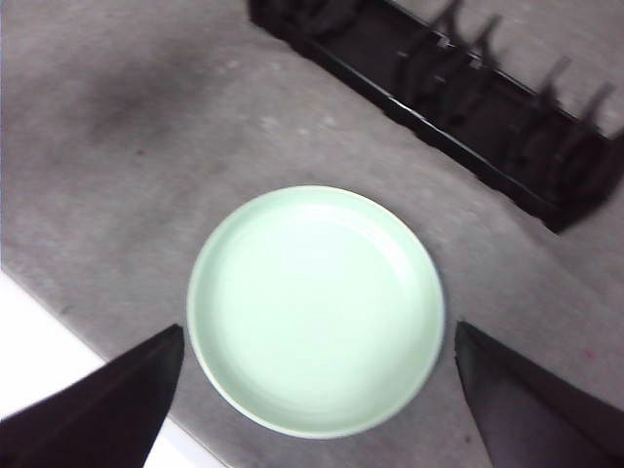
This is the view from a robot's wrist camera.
Looking at this photo, what's the depth of the green plate located at column 316, row 307?
Approx. 37.6cm.

From where this photo was taken, how far away is pixel column 426, row 384?
Approx. 36.7cm.

How much distance separates the camera from pixel column 315, row 203?
Approx. 39.6cm.

Let me know the depth of pixel column 139, row 225.
Approx. 40.2cm.

